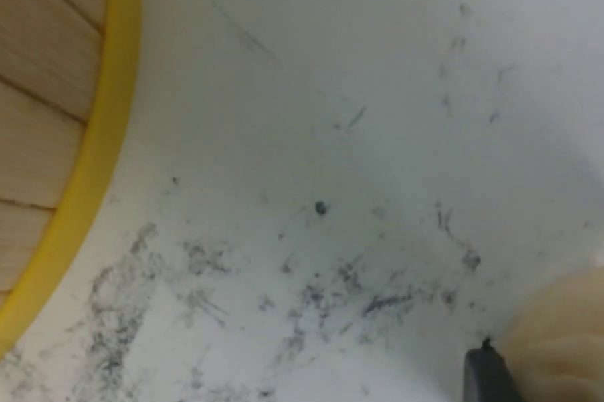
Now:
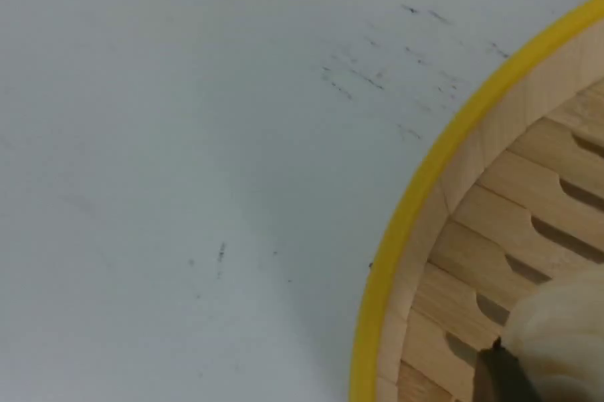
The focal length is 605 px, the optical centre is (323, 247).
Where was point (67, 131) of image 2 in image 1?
out of view
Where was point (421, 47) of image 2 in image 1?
out of view
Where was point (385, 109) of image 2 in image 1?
out of view
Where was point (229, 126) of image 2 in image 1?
out of view
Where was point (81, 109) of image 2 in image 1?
out of view
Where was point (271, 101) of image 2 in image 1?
out of view
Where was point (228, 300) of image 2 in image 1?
out of view
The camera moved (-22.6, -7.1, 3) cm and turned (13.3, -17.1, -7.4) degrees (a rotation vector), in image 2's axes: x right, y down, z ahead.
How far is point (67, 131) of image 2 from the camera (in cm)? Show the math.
In image 1: out of view, so can't triangulate
Depth by eye ~ 30.2 cm
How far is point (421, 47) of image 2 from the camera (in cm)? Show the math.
In image 1: out of view, so can't triangulate
Depth by eye ~ 25.1 cm
